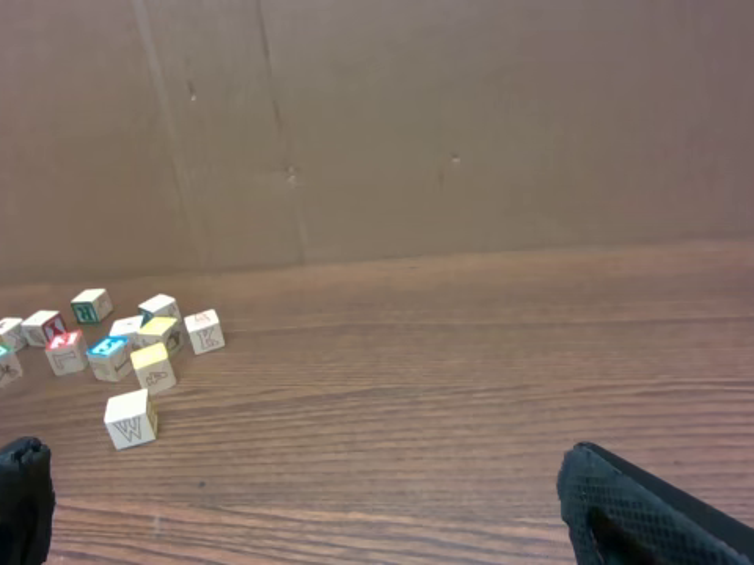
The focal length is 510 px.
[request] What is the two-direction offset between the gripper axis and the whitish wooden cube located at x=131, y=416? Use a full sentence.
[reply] Aligning the claw with the whitish wooden cube located at x=131, y=416 in the gripper's own frame takes 141 mm to the left and 179 mm down.
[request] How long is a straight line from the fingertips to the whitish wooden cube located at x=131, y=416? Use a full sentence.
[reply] The distance from the fingertips to the whitish wooden cube located at x=131, y=416 is 324 mm.
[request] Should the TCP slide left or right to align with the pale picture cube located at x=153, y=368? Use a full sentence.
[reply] Compared with the jaws, the pale picture cube located at x=153, y=368 is off to the left.
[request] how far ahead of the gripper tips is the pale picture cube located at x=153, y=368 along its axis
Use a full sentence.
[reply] The along-axis distance from the fingertips to the pale picture cube located at x=153, y=368 works out to 298 mm.
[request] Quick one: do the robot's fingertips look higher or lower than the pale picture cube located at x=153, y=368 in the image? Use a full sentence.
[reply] The robot's fingertips are lower in the image.
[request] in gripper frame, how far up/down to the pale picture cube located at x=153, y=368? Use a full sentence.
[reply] The up/down offset of the pale picture cube located at x=153, y=368 from the tool axis, in the tool frame, is 182 mm down.
